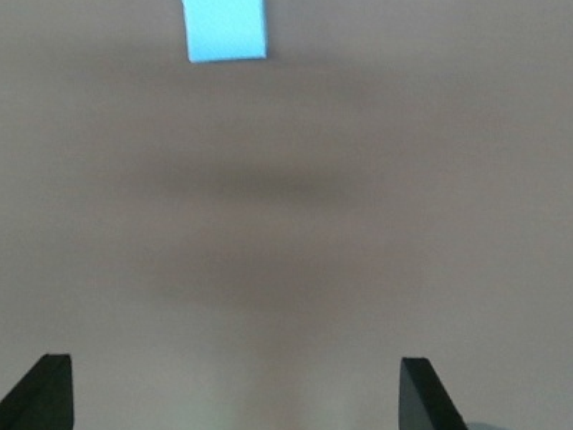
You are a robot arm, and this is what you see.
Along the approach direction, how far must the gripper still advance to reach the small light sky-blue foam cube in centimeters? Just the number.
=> 27.6
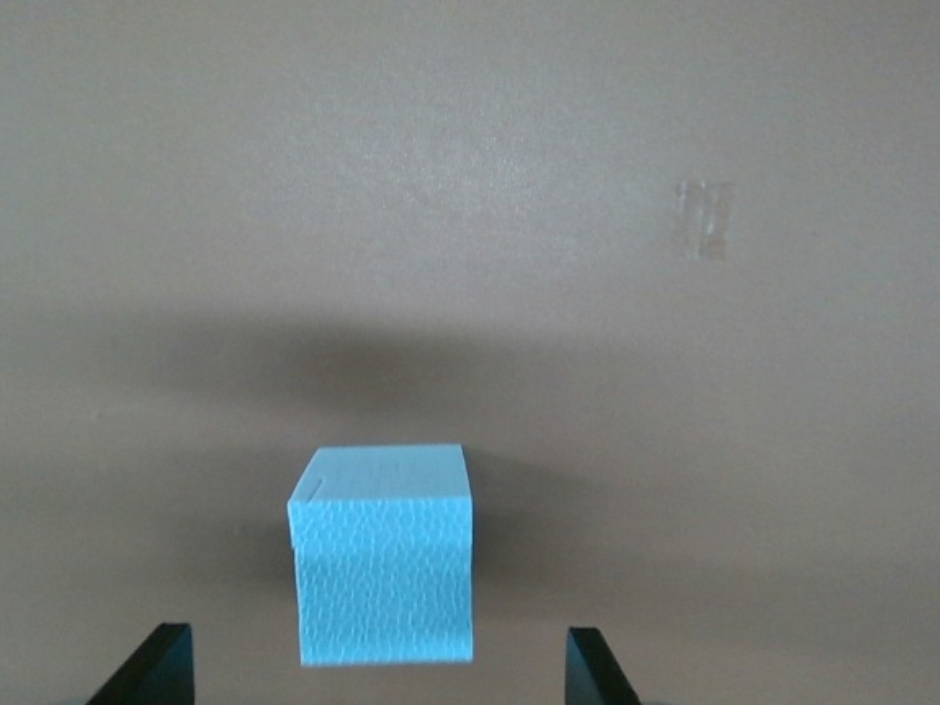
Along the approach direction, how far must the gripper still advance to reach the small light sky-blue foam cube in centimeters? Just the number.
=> 4.2
